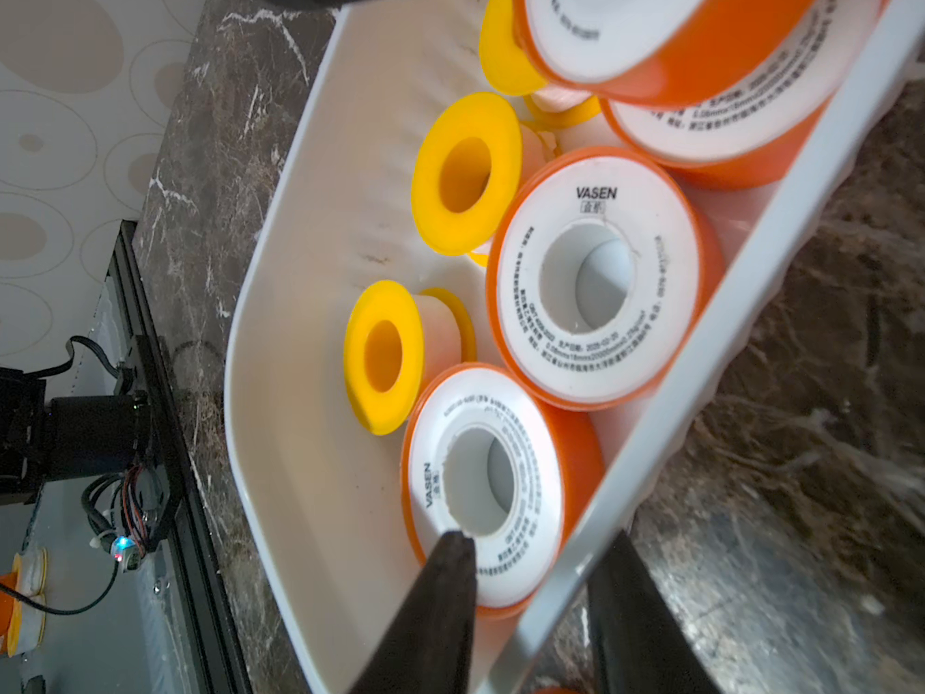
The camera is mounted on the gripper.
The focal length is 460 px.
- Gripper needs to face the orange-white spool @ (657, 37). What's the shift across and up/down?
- Right by 2.2 centimetres; up by 8.9 centimetres
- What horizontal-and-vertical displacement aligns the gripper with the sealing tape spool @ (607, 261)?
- Right by 2.4 centimetres; up by 2.9 centimetres
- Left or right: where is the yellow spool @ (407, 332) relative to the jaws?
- Left
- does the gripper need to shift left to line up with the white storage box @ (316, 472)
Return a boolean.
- True
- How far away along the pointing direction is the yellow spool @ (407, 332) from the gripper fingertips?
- 8.9 centimetres
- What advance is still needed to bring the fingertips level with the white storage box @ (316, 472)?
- 6.6 centimetres
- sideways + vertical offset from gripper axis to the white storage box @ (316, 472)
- Left by 8.4 centimetres; down by 5.1 centimetres
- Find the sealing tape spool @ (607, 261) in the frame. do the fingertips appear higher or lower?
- Lower
